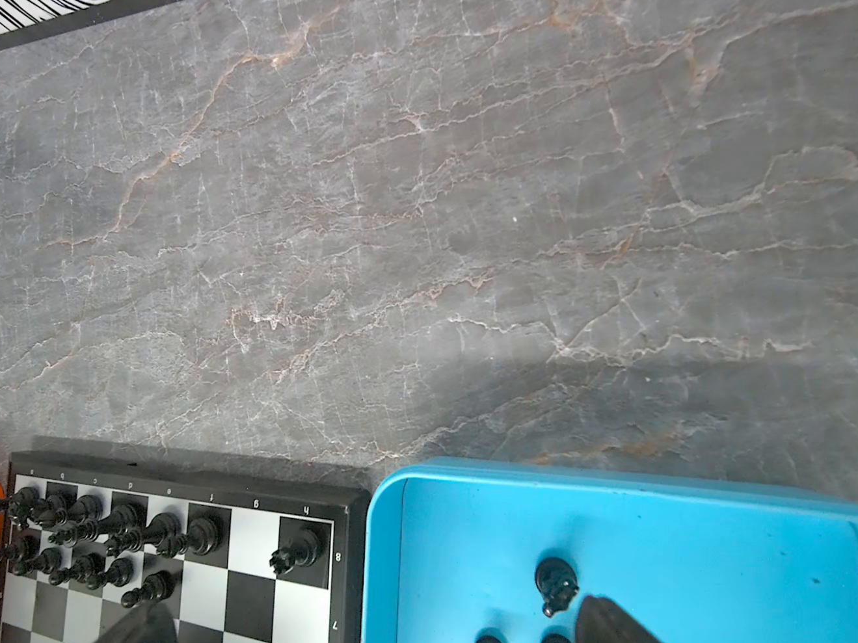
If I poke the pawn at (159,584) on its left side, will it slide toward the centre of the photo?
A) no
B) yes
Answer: B
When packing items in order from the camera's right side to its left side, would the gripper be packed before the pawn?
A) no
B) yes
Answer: B
